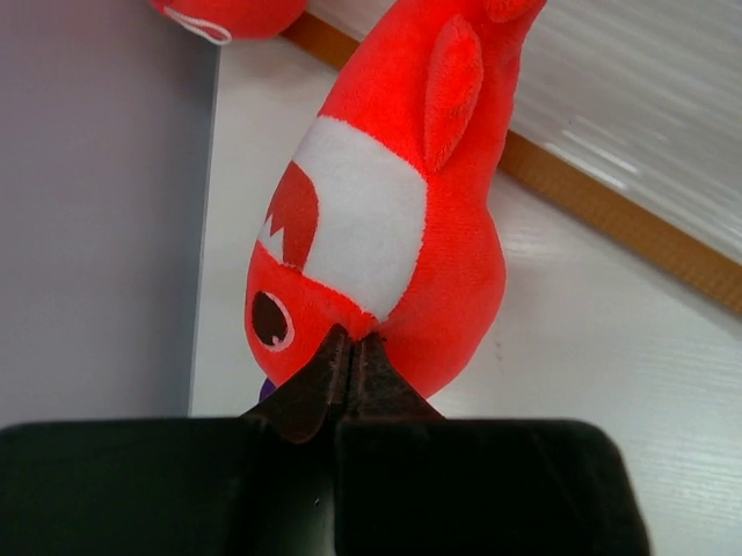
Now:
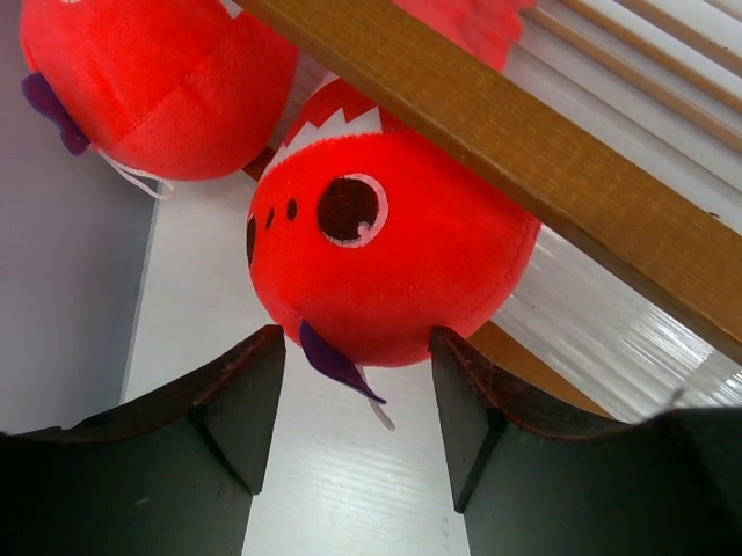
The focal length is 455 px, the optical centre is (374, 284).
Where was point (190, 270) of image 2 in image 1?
[249, 146]
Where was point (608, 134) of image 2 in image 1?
out of view
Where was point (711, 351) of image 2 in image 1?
out of view
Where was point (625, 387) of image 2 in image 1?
[669, 193]
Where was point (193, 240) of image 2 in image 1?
[249, 119]
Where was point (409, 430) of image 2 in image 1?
hidden
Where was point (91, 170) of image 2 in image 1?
[157, 62]
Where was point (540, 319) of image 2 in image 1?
[579, 138]
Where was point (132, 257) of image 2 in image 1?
[198, 145]
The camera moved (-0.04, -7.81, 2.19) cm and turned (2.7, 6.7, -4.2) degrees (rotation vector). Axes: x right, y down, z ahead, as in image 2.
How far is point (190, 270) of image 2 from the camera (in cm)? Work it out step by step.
In image 1: (249, 146)
Lens distortion: small
Corrected for the turn = (249, 146) rotated by (-2.7, -6.7, 4.2) degrees = (202, 153)
Parallax in y = 153 - 270 = -117 px
Pixels from centre = 153 - 284 = -131 px
Depth = (focal length · move down - pixels from centre · move ahead) / parallax = (455 · (-7.81) - (-131) · 2.19) / (-117) = (-3553.55 - (-286.89)) / (-117) = -3266.66 / (-117) = 27.9 cm
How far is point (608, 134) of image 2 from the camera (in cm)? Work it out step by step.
In image 1: out of view, so can't triangulate
Depth ≈ 23.5 cm
